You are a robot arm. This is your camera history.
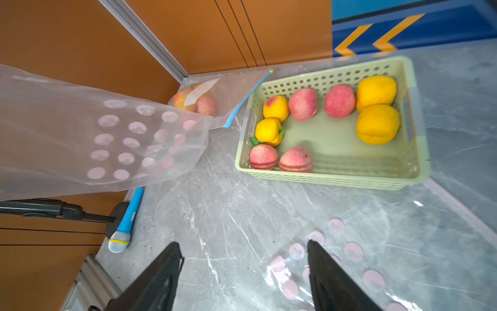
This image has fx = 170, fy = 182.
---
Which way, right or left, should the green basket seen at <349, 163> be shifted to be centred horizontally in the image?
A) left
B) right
A)
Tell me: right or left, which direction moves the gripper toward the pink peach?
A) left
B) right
B)
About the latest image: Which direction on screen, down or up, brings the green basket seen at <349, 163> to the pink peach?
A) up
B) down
A)
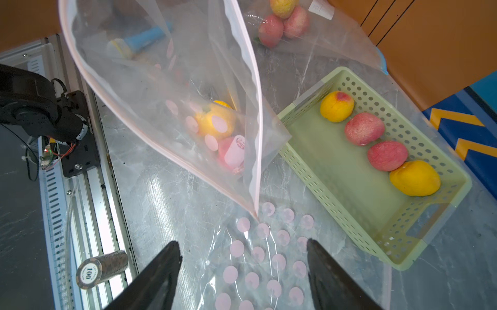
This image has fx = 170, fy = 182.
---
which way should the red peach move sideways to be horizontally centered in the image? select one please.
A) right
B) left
B)
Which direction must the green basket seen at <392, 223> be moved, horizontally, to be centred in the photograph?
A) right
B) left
B)
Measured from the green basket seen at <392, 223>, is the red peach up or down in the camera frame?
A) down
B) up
B)
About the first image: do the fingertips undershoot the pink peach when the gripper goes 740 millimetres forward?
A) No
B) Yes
A)
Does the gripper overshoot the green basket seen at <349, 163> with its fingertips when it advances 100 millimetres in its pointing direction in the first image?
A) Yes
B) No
B)
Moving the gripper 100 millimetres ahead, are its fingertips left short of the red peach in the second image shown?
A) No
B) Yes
B)
